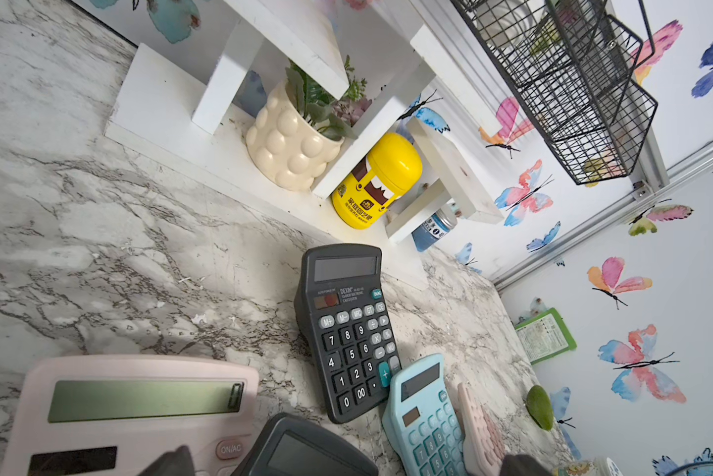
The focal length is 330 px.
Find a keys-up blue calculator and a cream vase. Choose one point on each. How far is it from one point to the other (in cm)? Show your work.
Keys-up blue calculator: pixel (421, 426), depth ≈ 34.9 cm
Cream vase: pixel (292, 153), depth ≈ 37.3 cm
Gap in the image plane ≈ 30.8 cm
Depth gap = 37.3 − 34.9 = 2.4 cm
Distance = √(gap in the image plane² + depth gap²) = √(30.8² + 2.4²) = 30.9 cm
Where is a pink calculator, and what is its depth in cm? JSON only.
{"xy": [107, 411], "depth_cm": 17.2}
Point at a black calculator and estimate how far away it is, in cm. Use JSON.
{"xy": [341, 314], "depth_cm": 31.1}
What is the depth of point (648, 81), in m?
0.56
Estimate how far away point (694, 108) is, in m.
0.61
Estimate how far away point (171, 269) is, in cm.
27.1
